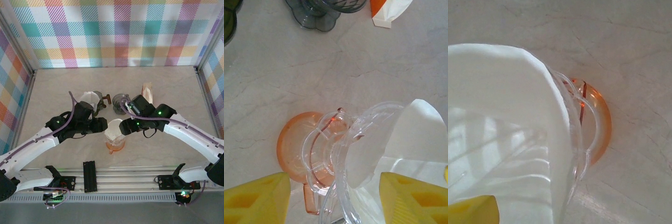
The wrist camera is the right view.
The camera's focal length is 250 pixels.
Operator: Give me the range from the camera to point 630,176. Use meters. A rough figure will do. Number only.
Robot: 0.26
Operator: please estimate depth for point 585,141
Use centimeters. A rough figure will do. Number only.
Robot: 28
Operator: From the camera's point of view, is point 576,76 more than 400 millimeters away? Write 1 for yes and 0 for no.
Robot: 0
